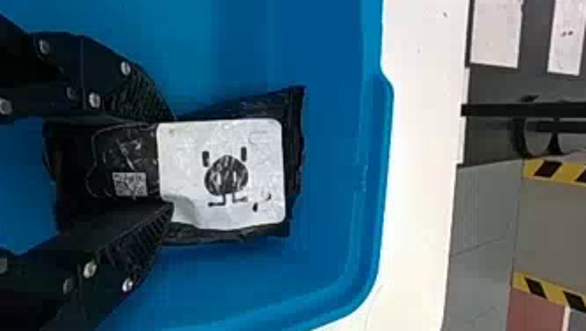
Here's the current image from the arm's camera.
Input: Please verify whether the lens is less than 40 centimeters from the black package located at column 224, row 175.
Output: yes
